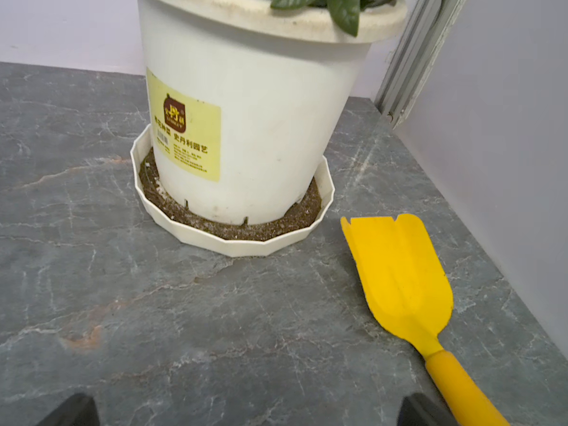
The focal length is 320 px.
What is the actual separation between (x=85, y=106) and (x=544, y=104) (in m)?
0.43

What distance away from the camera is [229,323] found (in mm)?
188

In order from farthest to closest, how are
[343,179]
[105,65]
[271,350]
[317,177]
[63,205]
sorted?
[105,65]
[343,179]
[317,177]
[63,205]
[271,350]

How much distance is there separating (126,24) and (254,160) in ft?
0.83

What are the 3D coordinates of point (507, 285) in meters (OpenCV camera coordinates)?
(0.175, 0.055, 0.278)

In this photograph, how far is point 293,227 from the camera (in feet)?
0.81

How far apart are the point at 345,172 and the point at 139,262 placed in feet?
0.70

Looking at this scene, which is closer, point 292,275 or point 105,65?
point 292,275

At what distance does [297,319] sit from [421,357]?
7.9cm

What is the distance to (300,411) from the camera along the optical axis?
0.17m

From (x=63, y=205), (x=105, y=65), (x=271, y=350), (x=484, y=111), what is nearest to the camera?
(x=271, y=350)

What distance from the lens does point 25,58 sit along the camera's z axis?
0.33 metres

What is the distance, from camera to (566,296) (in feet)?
0.96

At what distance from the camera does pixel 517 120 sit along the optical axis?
351mm

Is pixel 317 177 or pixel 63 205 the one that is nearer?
pixel 63 205

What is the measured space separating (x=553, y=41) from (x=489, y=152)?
9.9cm

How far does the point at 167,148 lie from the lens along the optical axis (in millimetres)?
207

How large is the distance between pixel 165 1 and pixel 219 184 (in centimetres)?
9.8

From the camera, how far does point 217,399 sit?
158 mm

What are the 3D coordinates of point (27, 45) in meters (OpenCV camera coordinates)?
(-0.275, -0.166, 0.320)

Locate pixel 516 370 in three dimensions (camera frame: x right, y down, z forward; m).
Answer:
(0.146, 0.095, 0.222)

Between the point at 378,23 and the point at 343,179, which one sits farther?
the point at 343,179

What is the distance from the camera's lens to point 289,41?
15.1 centimetres
